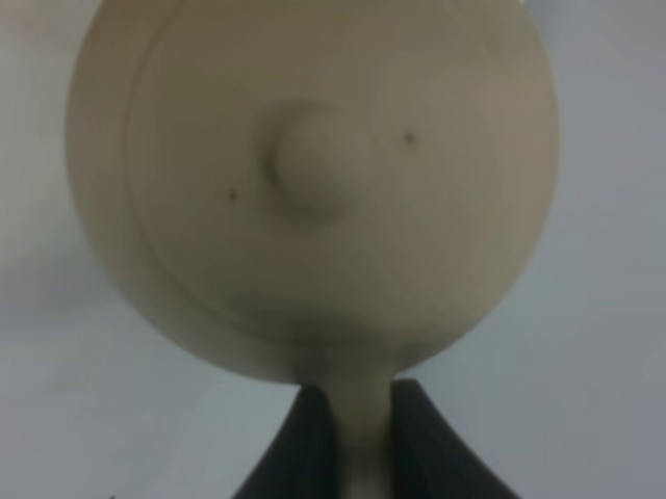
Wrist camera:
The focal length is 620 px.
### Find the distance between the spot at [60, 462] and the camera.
About 225 millimetres.

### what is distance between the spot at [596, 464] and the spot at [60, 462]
About 316 millimetres.

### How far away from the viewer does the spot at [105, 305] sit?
About 211 millimetres.

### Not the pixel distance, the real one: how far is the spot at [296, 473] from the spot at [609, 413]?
About 342 millimetres.

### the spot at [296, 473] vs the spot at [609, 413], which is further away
The spot at [609, 413].

